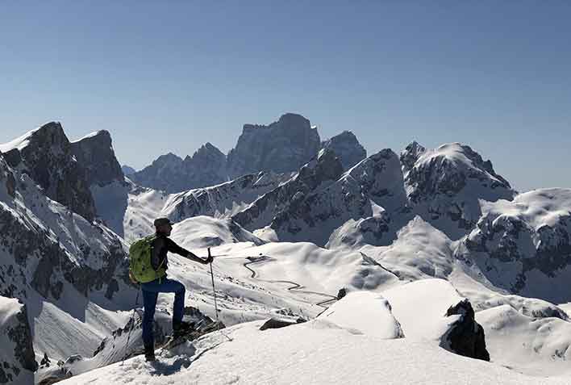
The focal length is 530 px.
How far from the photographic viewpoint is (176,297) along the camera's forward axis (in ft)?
60.0

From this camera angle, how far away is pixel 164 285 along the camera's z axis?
1725 cm

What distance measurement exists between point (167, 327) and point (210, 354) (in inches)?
1858

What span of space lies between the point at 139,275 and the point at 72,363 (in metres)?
35.6

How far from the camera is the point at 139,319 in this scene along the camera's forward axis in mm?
33594

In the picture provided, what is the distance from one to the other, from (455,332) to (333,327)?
13356 mm

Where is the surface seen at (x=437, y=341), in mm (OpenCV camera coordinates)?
(8311, 8112, 29125)

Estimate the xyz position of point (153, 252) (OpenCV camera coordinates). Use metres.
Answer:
(-4.24, 1.92, 17.14)

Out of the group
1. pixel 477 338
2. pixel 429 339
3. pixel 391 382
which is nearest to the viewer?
pixel 391 382

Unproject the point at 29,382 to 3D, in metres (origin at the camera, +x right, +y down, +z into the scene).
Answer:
(-35.45, 26.35, 73.75)

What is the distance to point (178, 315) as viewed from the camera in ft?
60.6

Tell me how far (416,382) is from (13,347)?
250 feet

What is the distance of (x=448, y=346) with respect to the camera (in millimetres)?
30125

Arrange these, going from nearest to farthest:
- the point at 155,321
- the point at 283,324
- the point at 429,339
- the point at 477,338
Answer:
1. the point at 283,324
2. the point at 429,339
3. the point at 477,338
4. the point at 155,321

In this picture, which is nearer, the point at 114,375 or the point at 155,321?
the point at 114,375

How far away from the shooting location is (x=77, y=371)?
1774 inches

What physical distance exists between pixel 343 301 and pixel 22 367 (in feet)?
221

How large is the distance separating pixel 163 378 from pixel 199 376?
1.08 meters

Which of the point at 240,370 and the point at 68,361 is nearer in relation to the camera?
the point at 240,370

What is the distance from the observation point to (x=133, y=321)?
102 ft

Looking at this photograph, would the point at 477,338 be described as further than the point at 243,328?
Yes

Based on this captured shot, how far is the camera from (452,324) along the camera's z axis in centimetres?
3078

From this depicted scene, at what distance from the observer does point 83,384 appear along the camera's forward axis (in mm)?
15891
